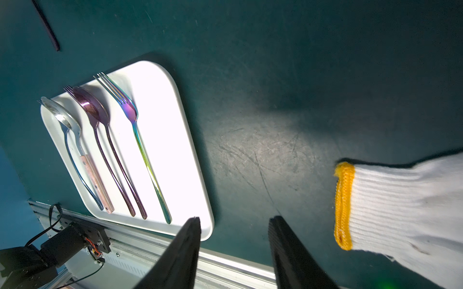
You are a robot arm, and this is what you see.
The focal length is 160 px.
Range to the iridescent fork near column 139, row 139? No need to be exact. Don't use digits.
=> Twenty-two centimetres.
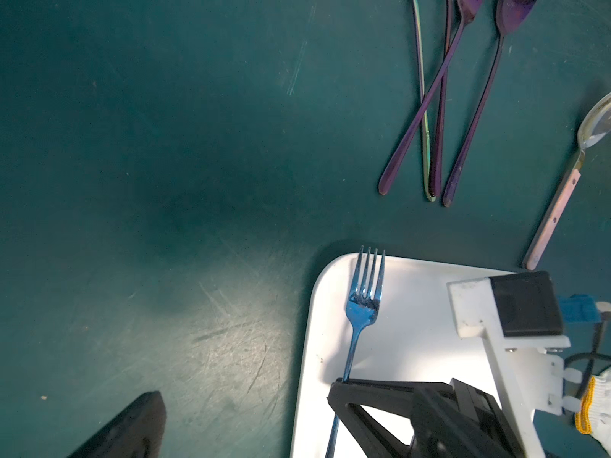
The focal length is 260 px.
Range to the blue fork near column 365, row 293? No need to be exact. Don't use digits.
=> Twenty centimetres.
